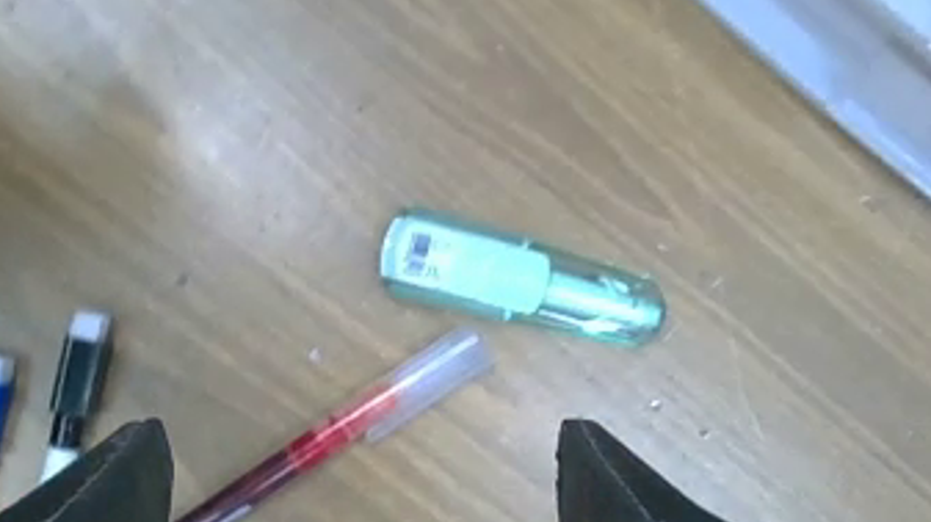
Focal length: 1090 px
forward distance from the fingertips along the tool axis to the red pen near (327, 443) ... 9.4 cm
the mint highlighter near (520, 277) lateral offset from the fingertips ... Right: 4.2 cm
sideways alignment to the red pen near (327, 443) ... Left: 1.5 cm
the mint highlighter near (520, 277) forward offset from the gripper tips along the tool axis ... 12.9 cm
